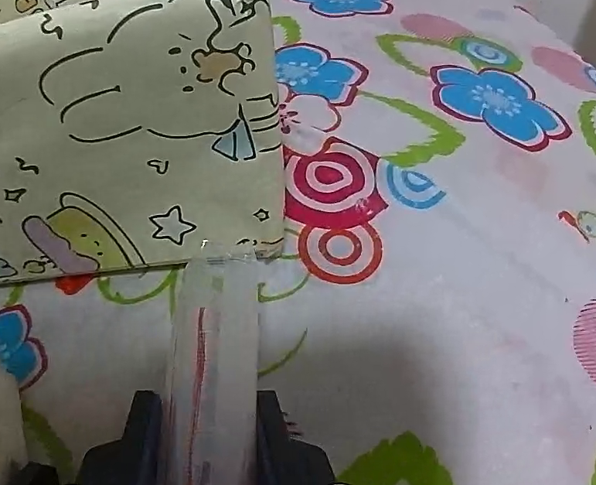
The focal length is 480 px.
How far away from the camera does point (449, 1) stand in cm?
35.3

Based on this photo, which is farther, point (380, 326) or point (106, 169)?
point (380, 326)

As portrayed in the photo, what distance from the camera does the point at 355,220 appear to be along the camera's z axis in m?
0.177

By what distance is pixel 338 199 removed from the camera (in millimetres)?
184

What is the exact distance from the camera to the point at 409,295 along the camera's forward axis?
154 millimetres

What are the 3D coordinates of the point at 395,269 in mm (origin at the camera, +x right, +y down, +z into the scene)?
(34, 9, 161)

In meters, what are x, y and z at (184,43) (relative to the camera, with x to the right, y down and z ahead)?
(-0.024, -0.045, 0.098)

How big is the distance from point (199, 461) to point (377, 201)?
121mm

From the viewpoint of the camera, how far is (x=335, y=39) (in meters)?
0.286

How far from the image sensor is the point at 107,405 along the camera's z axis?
4.96 inches

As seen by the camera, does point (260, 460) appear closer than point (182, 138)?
Yes

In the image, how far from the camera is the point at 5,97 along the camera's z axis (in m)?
0.096

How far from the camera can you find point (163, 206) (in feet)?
0.446

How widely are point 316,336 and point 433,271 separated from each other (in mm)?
49

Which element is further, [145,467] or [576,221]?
[576,221]

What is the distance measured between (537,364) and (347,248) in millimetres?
77

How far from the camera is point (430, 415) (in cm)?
12.6

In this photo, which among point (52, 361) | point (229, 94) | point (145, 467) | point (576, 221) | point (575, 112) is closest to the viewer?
point (145, 467)

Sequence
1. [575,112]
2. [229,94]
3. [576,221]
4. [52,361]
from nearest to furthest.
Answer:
1. [229,94]
2. [52,361]
3. [576,221]
4. [575,112]

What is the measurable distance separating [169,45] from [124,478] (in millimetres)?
91

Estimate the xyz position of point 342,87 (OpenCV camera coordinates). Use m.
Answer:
(0.026, -0.082, 0.243)

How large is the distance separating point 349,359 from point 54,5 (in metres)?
0.222

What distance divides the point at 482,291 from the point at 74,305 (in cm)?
14.1
